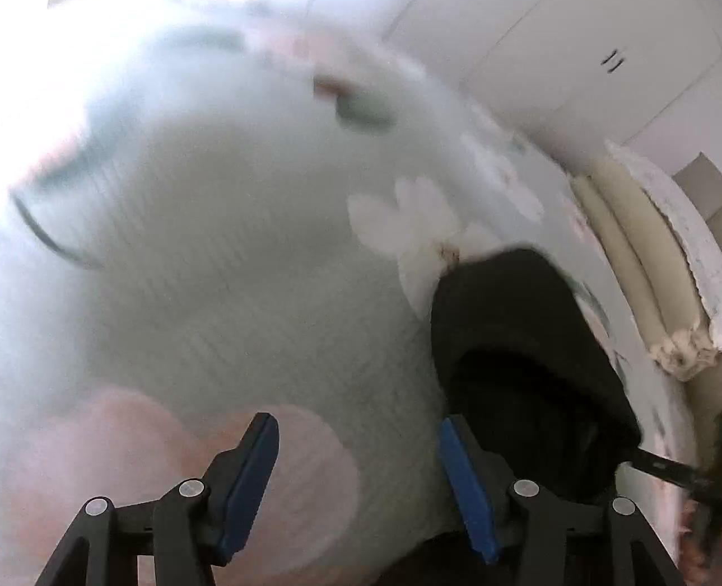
**Please tell me the depth of the surface at 308,115 as seen from the camera. Give it in centimeters. Just the number.**
30.2

**Guess how far the surface at 466,172 is from the lens. Give it in centimeters. Just the number.**
42.2

**The surface at 307,576 or the surface at 311,390, farther from camera?**
surface at 311,390

**Check: the surface at 175,173 nearer than 8.3 cm to camera? Yes or no?**
No.

**How far do you reckon the surface at 311,390 is from the surface at 307,576 in centimeters? Just the number.**
8.8

